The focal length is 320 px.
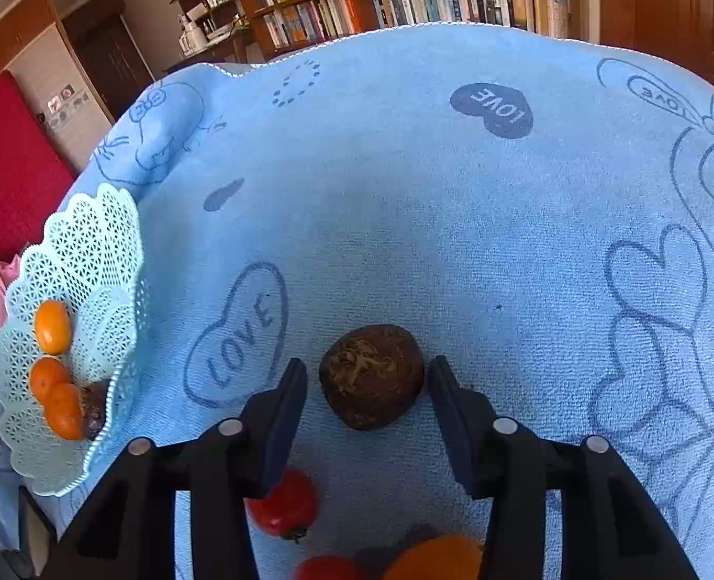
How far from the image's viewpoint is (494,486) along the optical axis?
0.061m

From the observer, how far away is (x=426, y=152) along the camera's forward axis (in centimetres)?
18.7

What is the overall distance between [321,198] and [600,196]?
6.52 inches

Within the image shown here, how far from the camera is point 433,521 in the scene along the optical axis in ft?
0.310

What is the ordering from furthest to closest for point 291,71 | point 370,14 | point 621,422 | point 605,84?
1. point 370,14
2. point 291,71
3. point 605,84
4. point 621,422

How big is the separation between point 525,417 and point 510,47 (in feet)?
1.078

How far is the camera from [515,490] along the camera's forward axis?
0.174 ft

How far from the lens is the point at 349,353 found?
0.116 m

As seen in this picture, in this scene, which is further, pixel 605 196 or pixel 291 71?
pixel 291 71

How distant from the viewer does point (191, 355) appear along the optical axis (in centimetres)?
15.8

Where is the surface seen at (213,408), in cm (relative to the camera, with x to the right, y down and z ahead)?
(-7.1, 5.8, 14.0)

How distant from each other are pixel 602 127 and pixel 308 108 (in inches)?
9.86

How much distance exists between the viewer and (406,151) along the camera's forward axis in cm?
19.3

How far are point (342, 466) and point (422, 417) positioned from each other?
0.037 metres

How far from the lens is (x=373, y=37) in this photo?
0.277 meters

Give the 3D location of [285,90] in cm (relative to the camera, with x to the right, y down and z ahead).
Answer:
(-7.9, -21.3, 29.2)

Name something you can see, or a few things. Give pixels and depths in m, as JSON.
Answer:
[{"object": "brown fruit", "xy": [370, 376], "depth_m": 0.111}]

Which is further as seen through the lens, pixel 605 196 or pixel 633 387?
pixel 605 196
